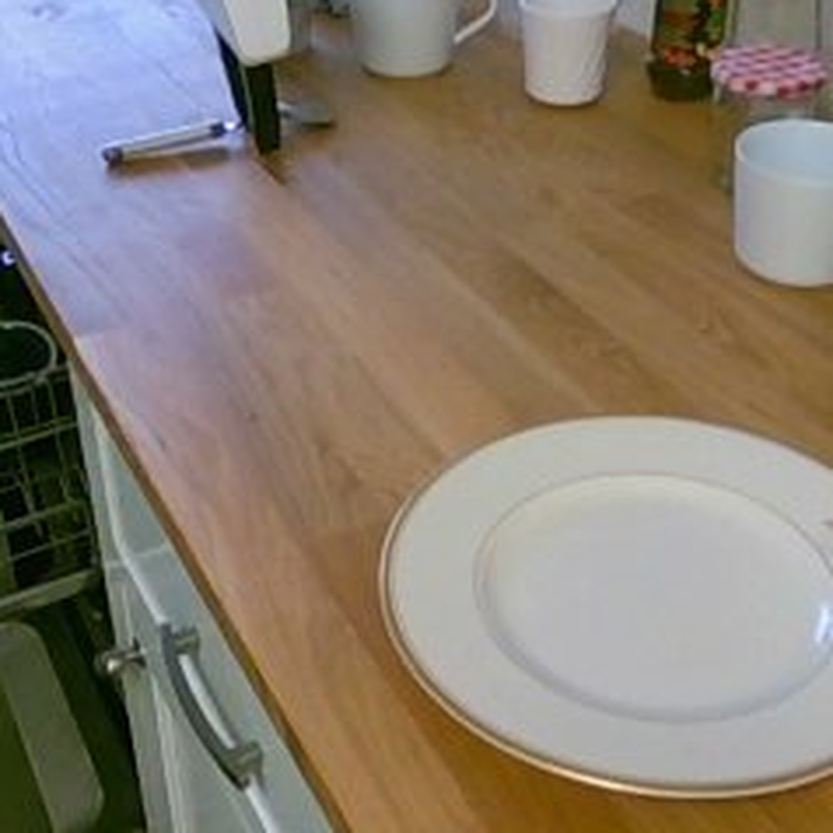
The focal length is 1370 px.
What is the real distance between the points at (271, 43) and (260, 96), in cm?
7.6
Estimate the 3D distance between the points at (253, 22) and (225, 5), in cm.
2.3
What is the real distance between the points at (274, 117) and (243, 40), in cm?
10.2
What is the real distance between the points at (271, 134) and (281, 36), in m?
0.111
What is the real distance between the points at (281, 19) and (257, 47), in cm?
2.6
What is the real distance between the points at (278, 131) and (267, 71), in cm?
5.4
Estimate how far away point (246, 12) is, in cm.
95.1
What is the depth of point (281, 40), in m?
0.967
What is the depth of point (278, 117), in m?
1.054
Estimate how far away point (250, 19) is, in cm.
95.4
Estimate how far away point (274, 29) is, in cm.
96.2
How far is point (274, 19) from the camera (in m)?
0.959
